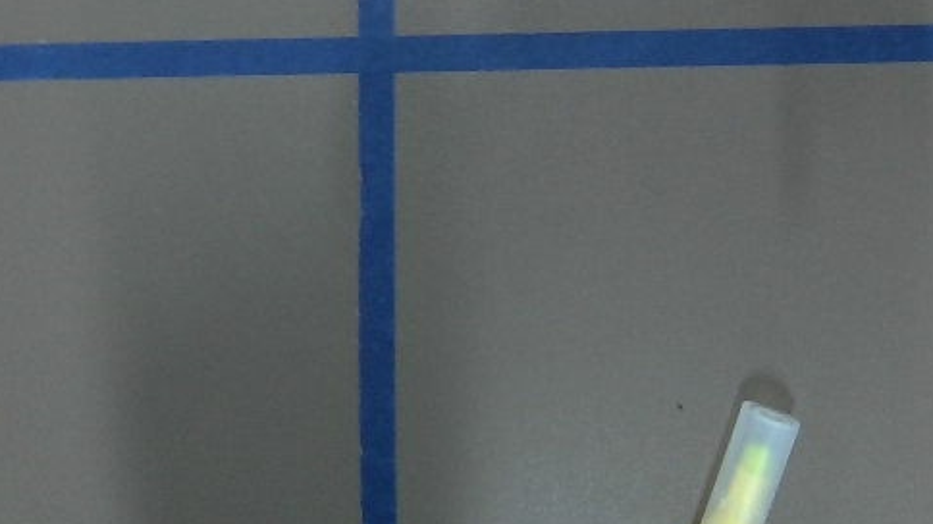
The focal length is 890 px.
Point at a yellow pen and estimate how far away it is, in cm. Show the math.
Position in the image: (764, 434)
Endpoints: (708, 503), (764, 523)
Size in pixels = sqrt((764 - 708)^2 + (523 - 503)^2) = 59 px
Real size: about 1.5 cm
Distance from the camera = focal length * real size / size in pixels = 890 * 1.5 / 59 = 22.6 cm
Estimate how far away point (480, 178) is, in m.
0.24
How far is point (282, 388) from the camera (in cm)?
24.8
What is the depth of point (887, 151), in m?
0.24
